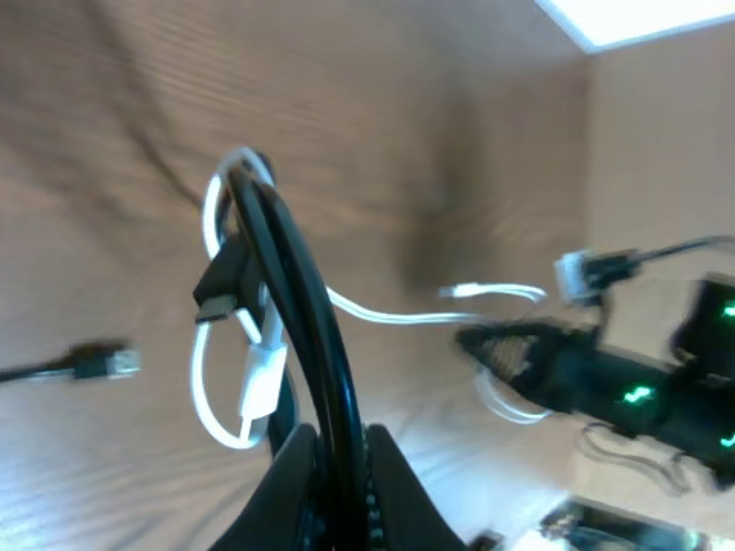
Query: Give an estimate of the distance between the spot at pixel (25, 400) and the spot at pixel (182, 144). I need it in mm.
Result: Looks like 169 millimeters.
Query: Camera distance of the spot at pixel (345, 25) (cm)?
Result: 41.2 centimeters or so.
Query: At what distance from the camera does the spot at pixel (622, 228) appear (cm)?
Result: About 88.1 centimeters.
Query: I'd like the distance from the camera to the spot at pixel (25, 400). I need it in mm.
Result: 242 millimeters, roughly.
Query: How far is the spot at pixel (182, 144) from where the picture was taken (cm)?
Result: The depth is 30.5 centimeters.
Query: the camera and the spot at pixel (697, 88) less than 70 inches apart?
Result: yes
